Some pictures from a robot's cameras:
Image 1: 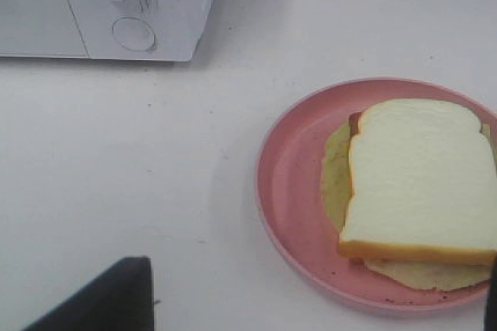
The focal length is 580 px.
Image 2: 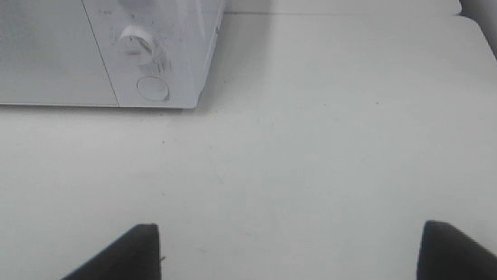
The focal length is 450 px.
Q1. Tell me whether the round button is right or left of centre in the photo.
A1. left

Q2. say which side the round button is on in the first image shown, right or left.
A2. left

